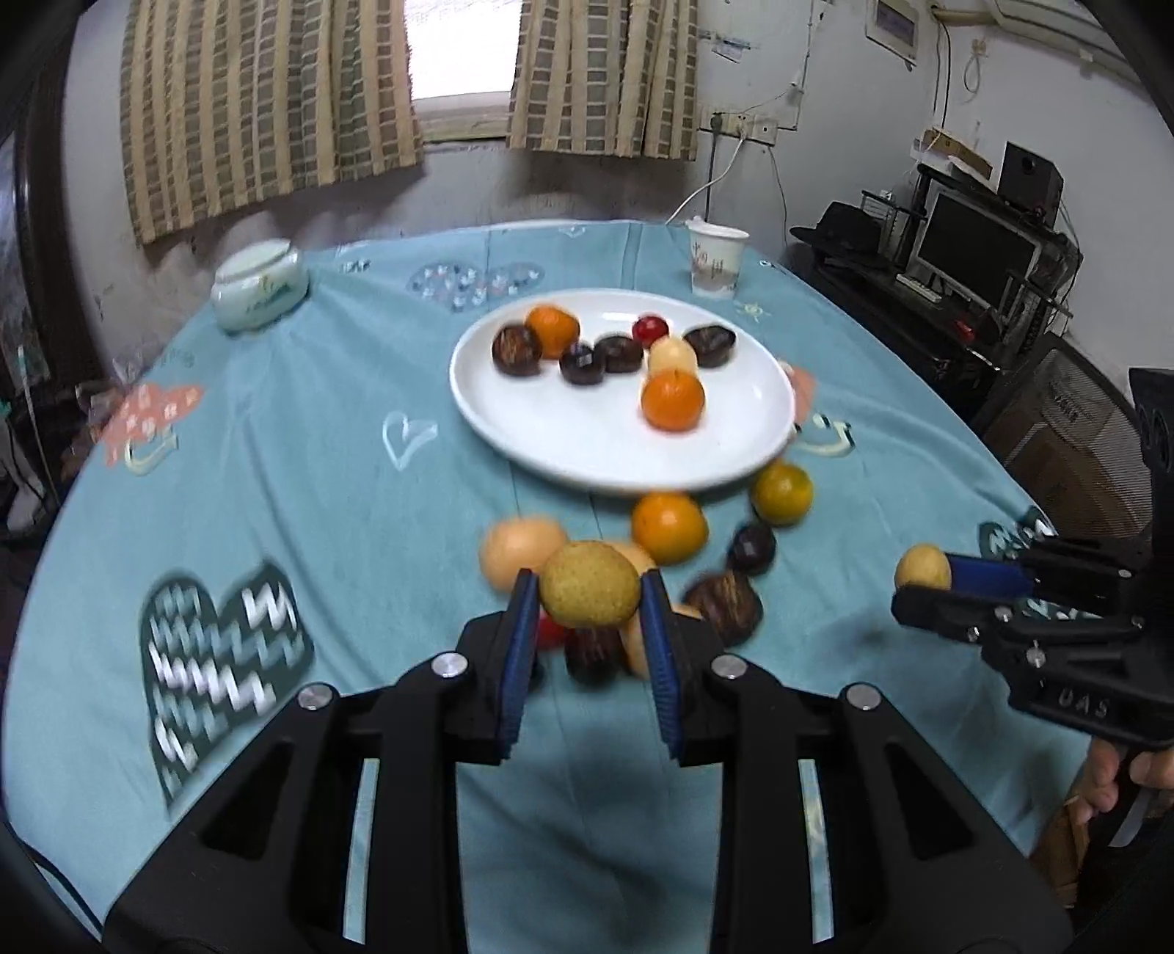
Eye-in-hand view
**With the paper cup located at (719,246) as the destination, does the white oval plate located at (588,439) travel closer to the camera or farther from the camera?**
Farther

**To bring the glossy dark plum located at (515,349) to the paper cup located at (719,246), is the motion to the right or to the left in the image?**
Right

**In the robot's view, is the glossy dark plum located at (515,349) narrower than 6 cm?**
Yes

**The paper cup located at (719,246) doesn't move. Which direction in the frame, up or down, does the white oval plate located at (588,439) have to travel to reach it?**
Up

